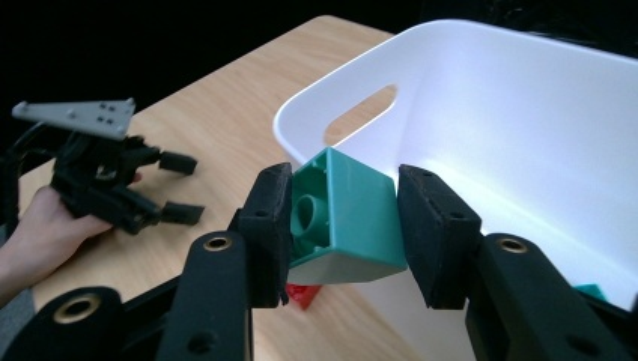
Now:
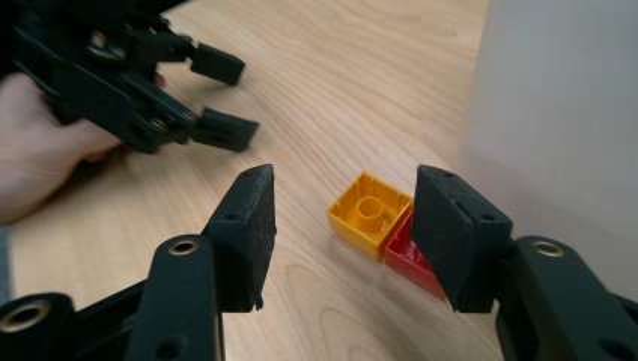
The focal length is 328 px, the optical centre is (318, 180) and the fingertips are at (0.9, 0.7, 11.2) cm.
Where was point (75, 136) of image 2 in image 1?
[84, 225]
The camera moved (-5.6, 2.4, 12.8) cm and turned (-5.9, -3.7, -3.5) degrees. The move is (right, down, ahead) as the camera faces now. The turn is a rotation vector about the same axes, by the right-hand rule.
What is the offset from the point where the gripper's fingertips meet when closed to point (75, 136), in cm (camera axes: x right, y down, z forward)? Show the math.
In image 1: (84, 225)
Lens distortion: small
Corrected for the turn = (84, 225) rotated by (5.9, 3.7, 3.5) degrees = (115, 177)
Disparity in y = 177 - 136 = 41 px
Pixels from centre = 177 - 180 = -3 px
Depth = (focal length × move down - pixels from centre × move ahead) / disparity = (328 × 2.4 - (-3) × 12.8) / 41 = (787.2 - (-38.4)) / 41 = 825.6 / 41 = 20.1 cm
Right of the camera = (x - centre x) × depth / focal length = (75 - 318) × 20.1 / 328 = -14.9 cm
Down from the camera = (y - centre y) × depth / focal length = (136 - 180) × 20.1 / 328 = -2.7 cm
Offset = (right, down, depth) - fingertips = (-14.9, -2.7, 20.1) - (0.9, 0.7, 11.2) = (-15.8, -3.4, 8.9) cm
Between the fingers? no
